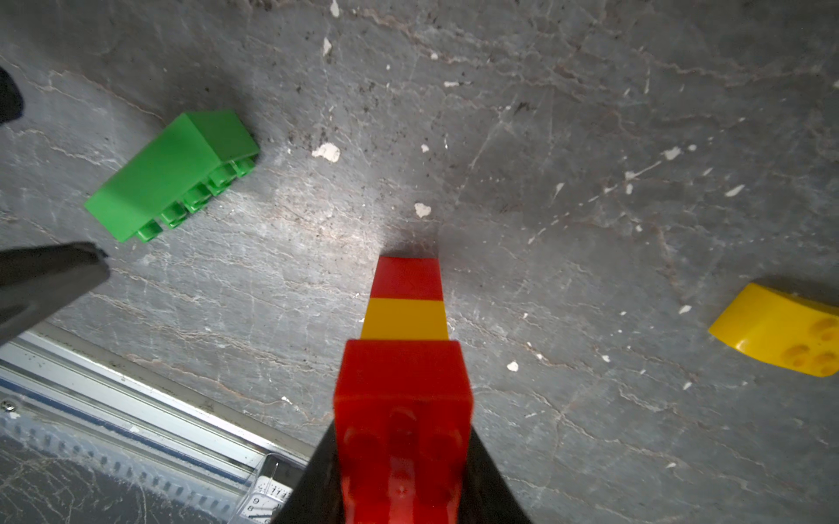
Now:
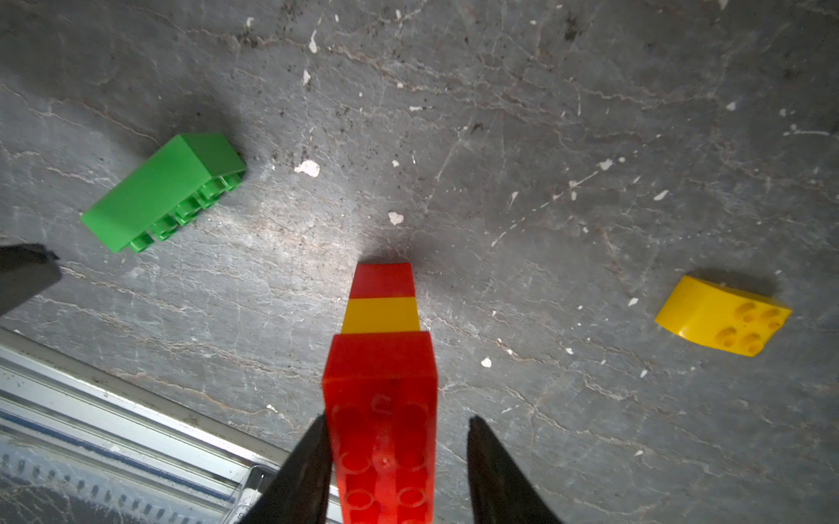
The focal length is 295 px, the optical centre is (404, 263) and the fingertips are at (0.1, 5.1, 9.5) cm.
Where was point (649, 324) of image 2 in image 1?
[701, 334]
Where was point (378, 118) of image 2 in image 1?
[407, 95]
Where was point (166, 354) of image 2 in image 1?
[180, 343]
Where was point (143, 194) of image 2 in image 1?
[150, 178]
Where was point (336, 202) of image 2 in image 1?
[357, 190]
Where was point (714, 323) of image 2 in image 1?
[782, 339]
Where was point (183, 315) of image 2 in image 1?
[196, 305]
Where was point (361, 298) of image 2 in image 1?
[382, 298]
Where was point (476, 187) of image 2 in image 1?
[516, 177]
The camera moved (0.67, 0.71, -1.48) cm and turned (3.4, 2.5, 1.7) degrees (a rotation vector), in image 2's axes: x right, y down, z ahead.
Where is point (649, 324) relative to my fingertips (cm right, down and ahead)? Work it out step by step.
Match in image 1: (701, 334)
Lens distortion: small
Without the rotation = (701, 334) rotated by (-3.4, -2.5, -1.7) degrees = (682, 341)
Disparity in x = 682 - 649 = 33 px
Pixels from centre = 682 - 404 = 278 px
Depth = (focal length * move right - pixels from centre * move ahead) / disparity = (295 * 0.67 - 278 * (-1.48)) / 33 = (197.65 - (-411.44)) / 33 = 609.09 / 33 = 18.5 cm
Right of the camera: about 15.5 cm
Down from the camera: about 3.6 cm
From the fingertips = (right, down, depth) - fingertips = (15.5, 3.6, 18.5) - (0.1, 5.1, 9.5) = (15.4, -1.5, 9.0) cm
Between the fingers? no
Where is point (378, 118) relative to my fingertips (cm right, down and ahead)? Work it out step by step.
Match in image 1: (407, 95)
Lens distortion: small
Without the rotation = (407, 95) rotated by (-3.4, -2.5, -1.7) degrees = (390, 117)
Disparity in x = 390 - 378 = 12 px
Pixels from centre = 390 - 404 = -14 px
Depth = (focal length * move right - pixels from centre * move ahead) / disparity = (295 * 0.67 - (-14) * (-1.48)) / 12 = (197.65 - 20.72) / 12 = 176.93 / 12 = 14.7 cm
Right of the camera: about -1.3 cm
Down from the camera: about -6.8 cm
From the fingertips = (right, down, depth) - fingertips = (-1.3, -6.8, 14.7) - (0.1, 5.1, 9.5) = (-1.4, -11.9, 5.2) cm
Between the fingers? no
